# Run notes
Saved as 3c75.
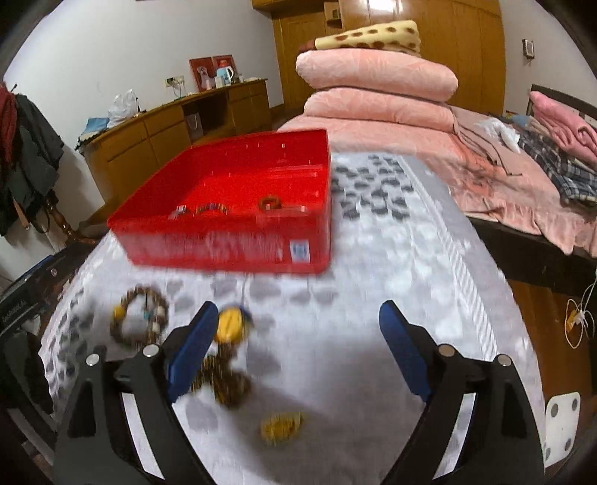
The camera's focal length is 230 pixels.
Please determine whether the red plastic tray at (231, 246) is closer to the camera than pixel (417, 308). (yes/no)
No
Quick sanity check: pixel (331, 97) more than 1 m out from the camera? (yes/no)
No
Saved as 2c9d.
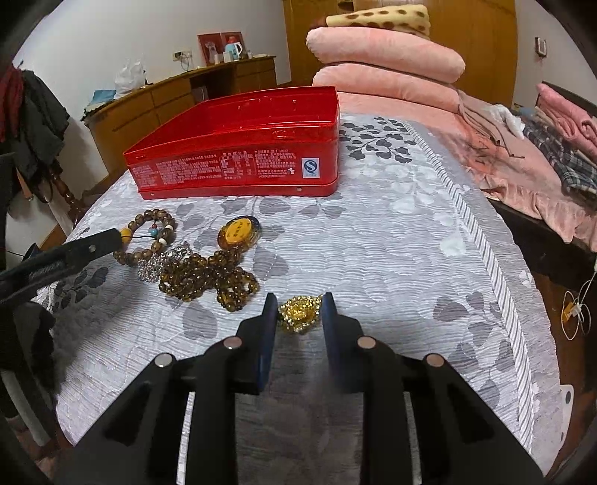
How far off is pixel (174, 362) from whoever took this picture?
0.060 m
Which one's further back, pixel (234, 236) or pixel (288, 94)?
Pixel (288, 94)
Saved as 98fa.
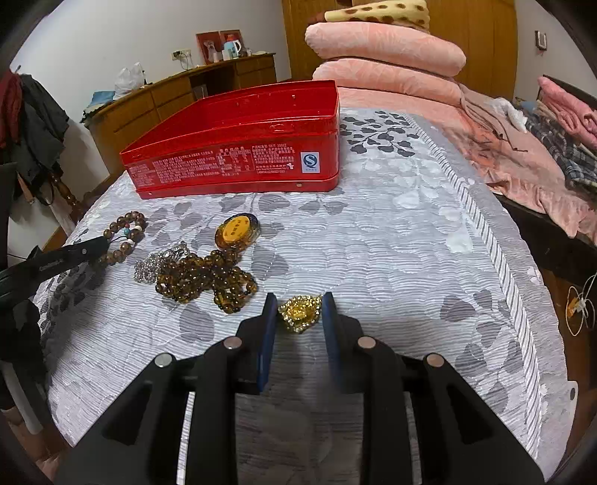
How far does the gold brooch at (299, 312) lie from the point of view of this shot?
0.117 m
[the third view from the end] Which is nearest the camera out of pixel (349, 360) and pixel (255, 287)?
Pixel (349, 360)
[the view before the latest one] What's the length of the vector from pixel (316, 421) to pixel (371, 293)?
0.082 m
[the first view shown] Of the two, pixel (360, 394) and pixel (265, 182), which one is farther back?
Pixel (265, 182)
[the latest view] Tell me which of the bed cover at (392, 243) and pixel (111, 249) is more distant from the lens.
Pixel (111, 249)
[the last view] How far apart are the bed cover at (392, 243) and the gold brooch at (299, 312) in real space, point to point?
0.082 m
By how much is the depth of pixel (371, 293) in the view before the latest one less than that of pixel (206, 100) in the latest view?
0.197 m
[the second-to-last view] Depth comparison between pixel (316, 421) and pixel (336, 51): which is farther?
Pixel (336, 51)
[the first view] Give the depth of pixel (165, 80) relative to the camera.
1.509 m
